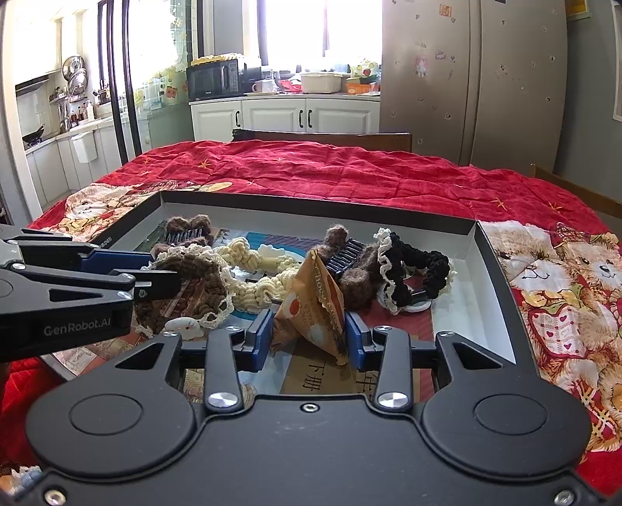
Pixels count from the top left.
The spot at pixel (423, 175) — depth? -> 41.6 centimeters
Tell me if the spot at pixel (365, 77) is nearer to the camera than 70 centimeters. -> no
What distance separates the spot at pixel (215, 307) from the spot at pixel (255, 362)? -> 8.5 centimeters
